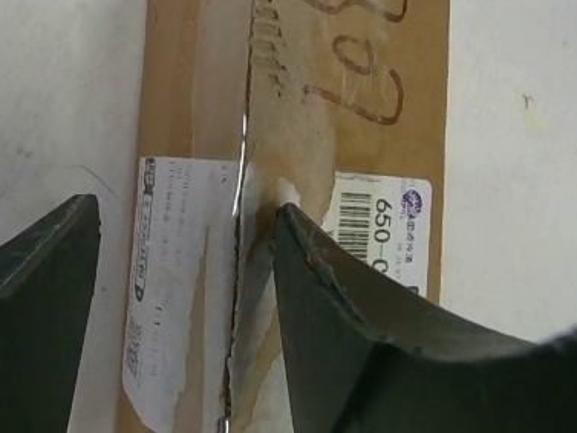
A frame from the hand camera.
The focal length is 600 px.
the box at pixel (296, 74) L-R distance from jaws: right: 3 centimeters
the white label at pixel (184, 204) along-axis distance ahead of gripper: 1 centimeter
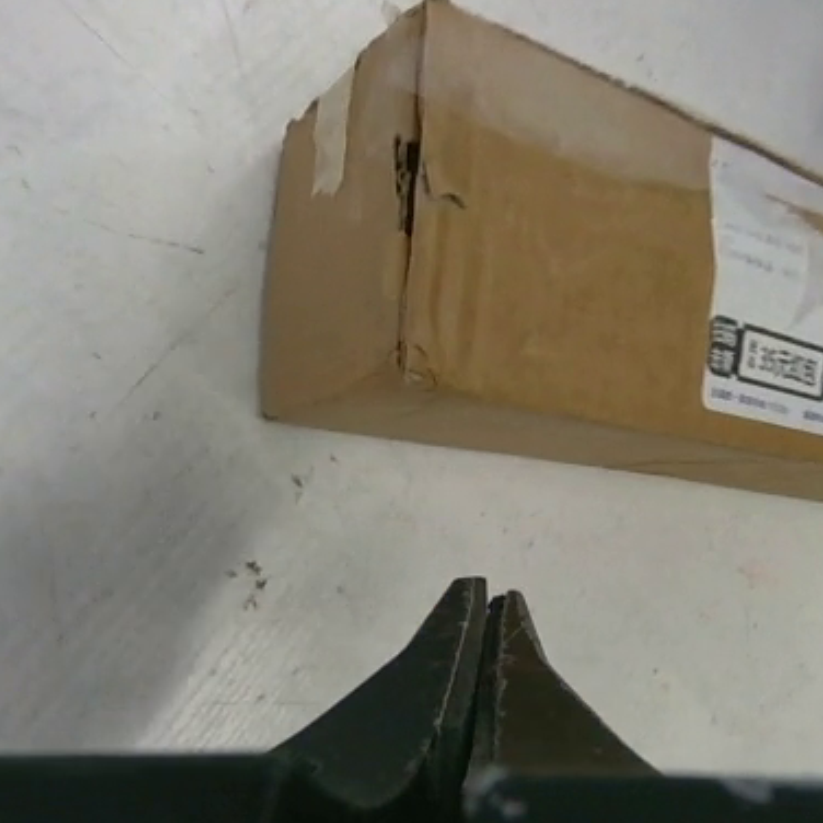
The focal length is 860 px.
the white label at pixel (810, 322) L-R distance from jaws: right: 7 centimeters
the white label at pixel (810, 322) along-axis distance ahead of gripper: 8 centimeters
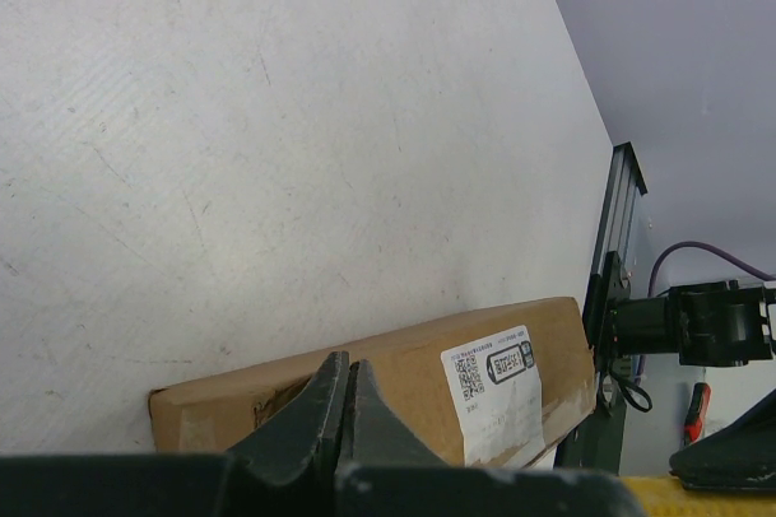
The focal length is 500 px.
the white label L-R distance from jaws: right: 6 centimeters
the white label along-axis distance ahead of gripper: 3 centimeters
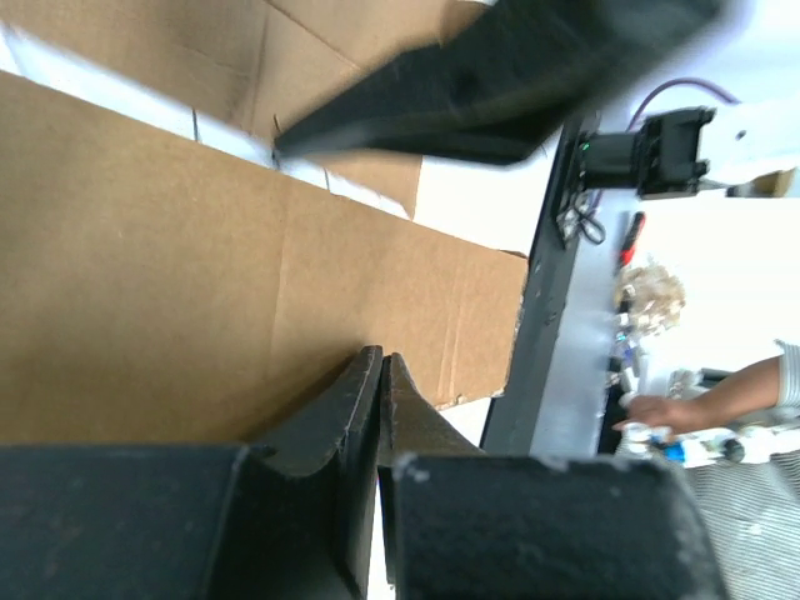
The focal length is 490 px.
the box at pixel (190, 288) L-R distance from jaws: left: 4 centimeters
